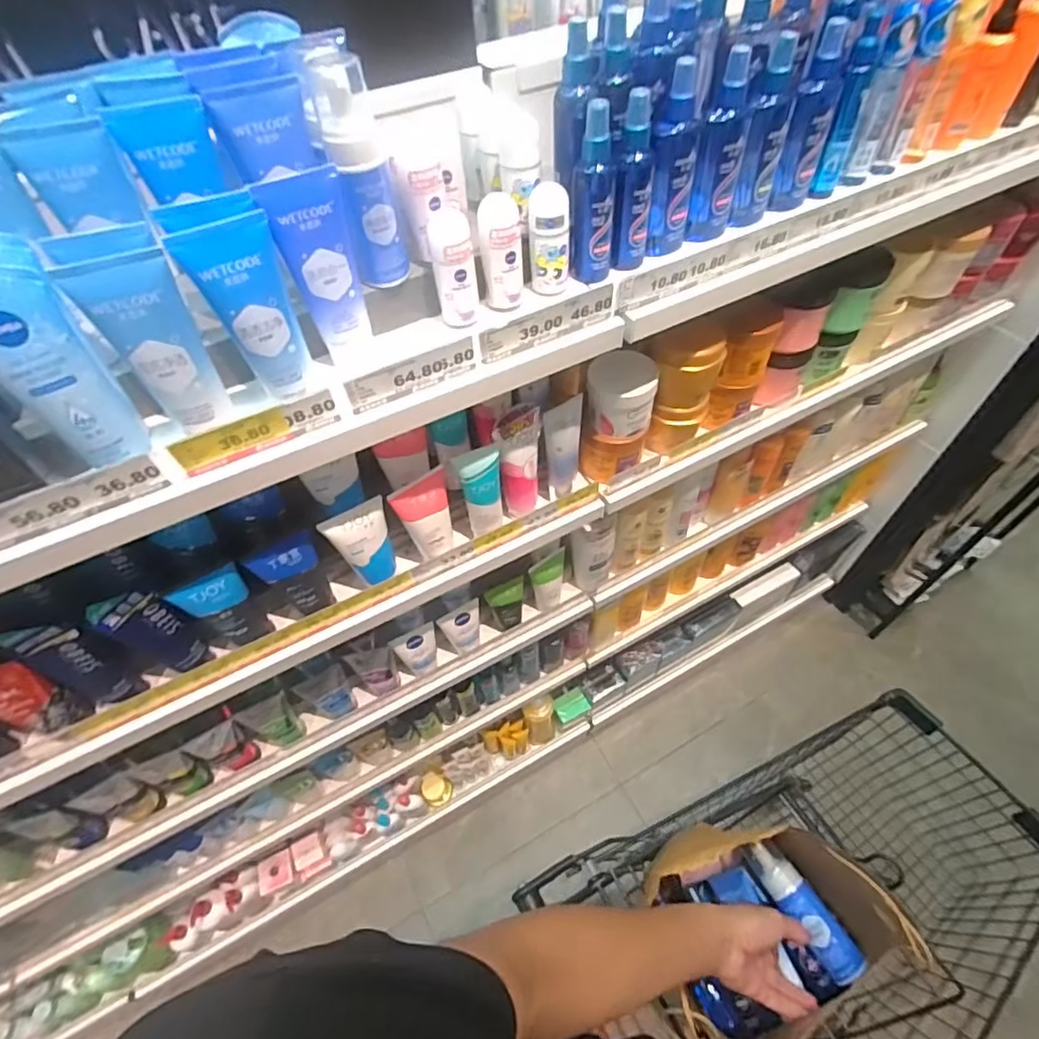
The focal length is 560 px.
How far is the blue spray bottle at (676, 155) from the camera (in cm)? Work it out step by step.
Edge pixels: (680, 57), (670, 253)
Physical size: about 20.8 cm
Apparent size = sqrt((680 - 670)^2 + (253 - 57)^2) = 196 px
Distance = focal length * physical size / apparent size = 560 * 20.8 / 196 = 59.4 cm
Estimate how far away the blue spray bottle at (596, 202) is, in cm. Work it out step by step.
Edge pixels: (597, 97), (589, 284)
Physical size: about 19.2 cm
Apparent size = sqrt((597 - 589)^2 + (284 - 97)^2) = 187 px
Distance = focal length * physical size / apparent size = 560 * 19.2 / 187 = 57.5 cm
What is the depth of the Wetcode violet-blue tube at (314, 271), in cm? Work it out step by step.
Edge pixels: (288, 173), (367, 340)
Physical size: about 16.2 cm
Apparent size = sqrt((367 - 288)^2 + (340 - 173)^2) = 185 px
Distance = focal length * physical size / apparent size = 560 * 16.2 / 185 = 49.0 cm
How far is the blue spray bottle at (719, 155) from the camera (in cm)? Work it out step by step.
Edge pixels: (736, 44), (705, 241)
Physical size: about 21.7 cm
Apparent size = sqrt((736 - 705)^2 + (241 - 44)^2) = 199 px
Distance = focal length * physical size / apparent size = 560 * 21.7 / 199 = 61.1 cm
